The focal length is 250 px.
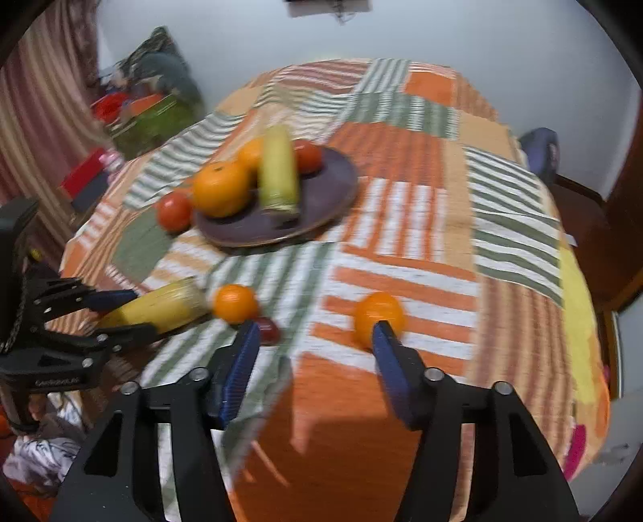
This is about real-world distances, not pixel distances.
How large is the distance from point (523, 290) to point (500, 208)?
113 millimetres

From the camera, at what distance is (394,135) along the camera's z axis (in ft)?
1.048

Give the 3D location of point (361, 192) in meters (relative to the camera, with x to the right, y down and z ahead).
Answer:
(0.050, -0.078, 0.250)

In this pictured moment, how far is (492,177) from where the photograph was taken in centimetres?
25.0

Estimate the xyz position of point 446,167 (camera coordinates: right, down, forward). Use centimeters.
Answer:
(16.3, -12.3, 26.0)

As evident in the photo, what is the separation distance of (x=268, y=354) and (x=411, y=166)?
10.12 inches

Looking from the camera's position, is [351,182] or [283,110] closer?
[351,182]

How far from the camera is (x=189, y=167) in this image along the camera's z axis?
37.6 centimetres

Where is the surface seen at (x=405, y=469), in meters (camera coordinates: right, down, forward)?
(0.051, 0.113, 0.096)

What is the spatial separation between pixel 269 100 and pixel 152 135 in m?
1.202

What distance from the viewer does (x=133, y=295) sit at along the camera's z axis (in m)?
0.189

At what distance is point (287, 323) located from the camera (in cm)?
17.6

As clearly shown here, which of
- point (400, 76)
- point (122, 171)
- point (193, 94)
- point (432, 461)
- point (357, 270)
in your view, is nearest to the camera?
point (432, 461)

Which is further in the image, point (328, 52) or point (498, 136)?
point (328, 52)

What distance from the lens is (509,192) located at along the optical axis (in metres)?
0.236

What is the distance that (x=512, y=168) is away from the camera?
25.9 centimetres

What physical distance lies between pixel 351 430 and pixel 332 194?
0.212m

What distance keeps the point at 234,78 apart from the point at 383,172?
1469mm

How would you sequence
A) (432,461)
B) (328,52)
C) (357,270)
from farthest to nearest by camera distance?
(328,52)
(357,270)
(432,461)

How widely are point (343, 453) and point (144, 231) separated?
1.077 ft

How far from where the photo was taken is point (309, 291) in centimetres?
18.8

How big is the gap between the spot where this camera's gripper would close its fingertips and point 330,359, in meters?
0.037

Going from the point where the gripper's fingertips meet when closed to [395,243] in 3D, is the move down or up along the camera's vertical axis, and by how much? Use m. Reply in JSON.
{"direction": "up", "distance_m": 0.056}

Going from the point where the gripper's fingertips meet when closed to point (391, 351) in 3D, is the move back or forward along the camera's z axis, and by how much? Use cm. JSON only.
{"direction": "back", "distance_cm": 3.9}

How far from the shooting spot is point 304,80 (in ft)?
1.493

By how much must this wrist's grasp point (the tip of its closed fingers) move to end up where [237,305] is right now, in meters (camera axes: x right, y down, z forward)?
(-0.055, -0.009, 0.036)

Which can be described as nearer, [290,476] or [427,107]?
[290,476]
